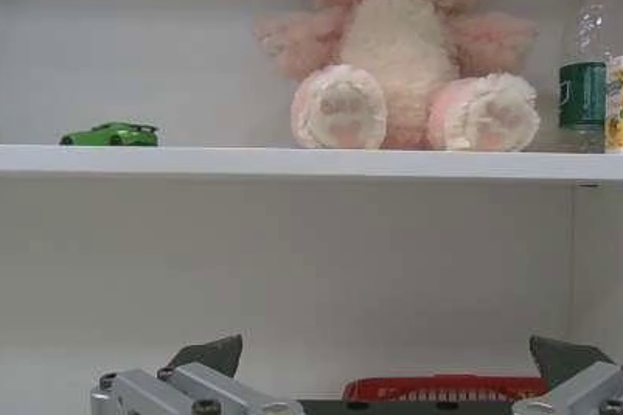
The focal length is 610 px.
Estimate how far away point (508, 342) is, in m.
0.674
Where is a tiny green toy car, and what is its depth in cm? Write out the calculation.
Position in the image: (109, 134)
Edge pixels: (64, 134), (157, 134)
Apparent span = 157 - 64 = 93 px
True span ~ 7.9 cm
Distance from the camera = focal length * true span / apparent span = 610 * 7.9 / 93 = 51.8 cm
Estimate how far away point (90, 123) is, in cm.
65.1
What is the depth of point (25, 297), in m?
0.651
